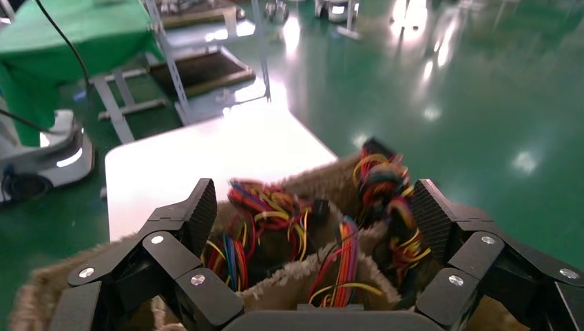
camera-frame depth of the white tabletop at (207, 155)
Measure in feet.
Approx. 2.8 feet
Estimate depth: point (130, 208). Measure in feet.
Approx. 2.4 feet
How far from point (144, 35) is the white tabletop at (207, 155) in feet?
Approx. 2.3 feet
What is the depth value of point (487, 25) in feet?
Approx. 11.6 feet
